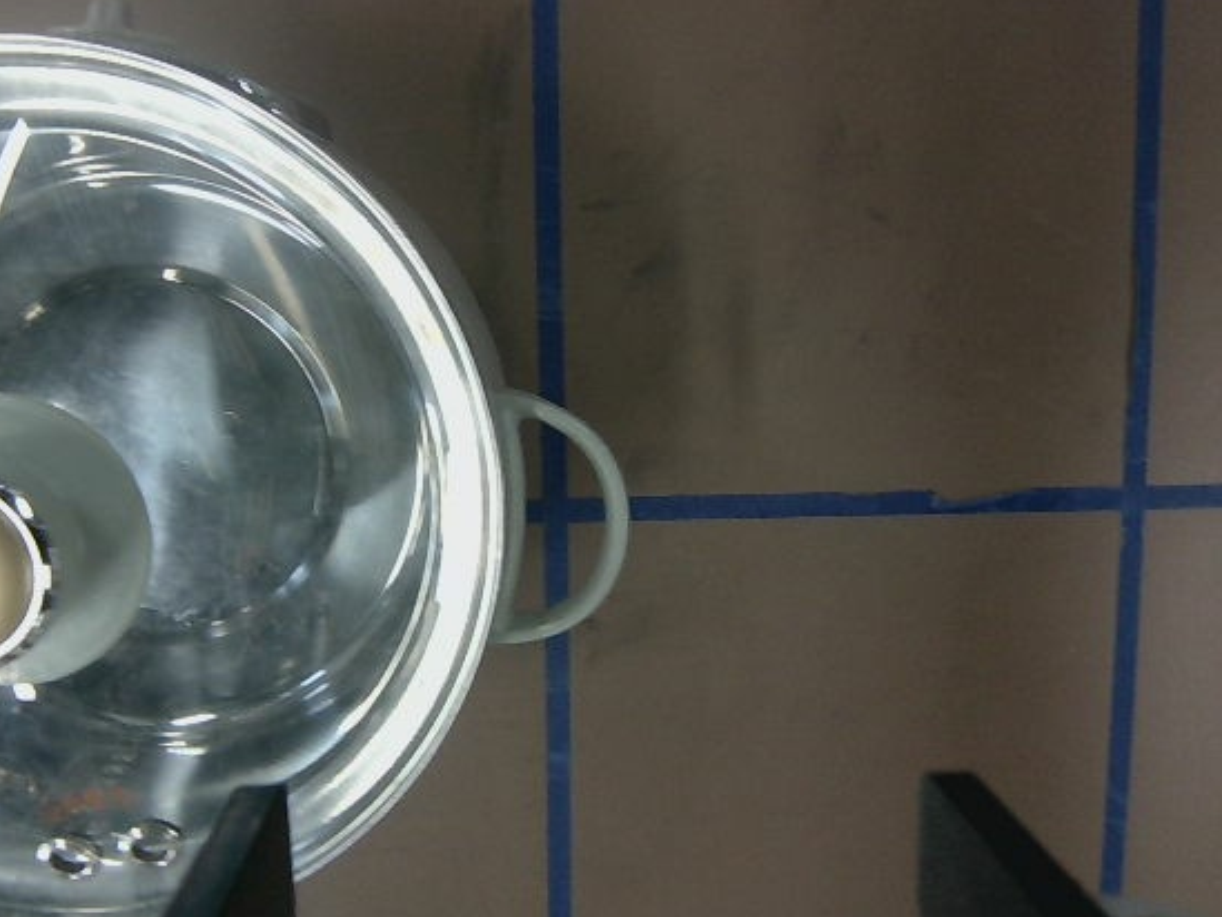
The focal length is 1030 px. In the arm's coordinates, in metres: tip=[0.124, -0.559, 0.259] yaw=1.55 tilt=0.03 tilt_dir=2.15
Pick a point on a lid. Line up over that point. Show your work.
Lid: at (92, 626)
Where the gripper would land: (533, 520)
Error right in the image ≈ -0.114 m
Error up in the image ≈ 0.004 m
Image right, in the arm's axes = (cos(yaw), sin(yaw)) = (cos(1.55), sin(1.55)) = (0.021, 1.000)
Image up, in the arm's axes = (-sin(yaw), cos(yaw)) = (-1.000, 0.021)
Move = error right × image right + error up × image up = -0.114 × (0.021, 1.000) + 0.004 × (-1.000, 0.021) = (-0.006, -0.114) m
Goal = tip + move = (0.124, -0.559) + (-0.006, -0.114) = (0.118, -0.673) m
Distance to move = √((-0.006)² + (-0.114)²) = 0.114 m
Lined up to begin with (within 0.02 m)? 0.114 ≥ 0.02, so no
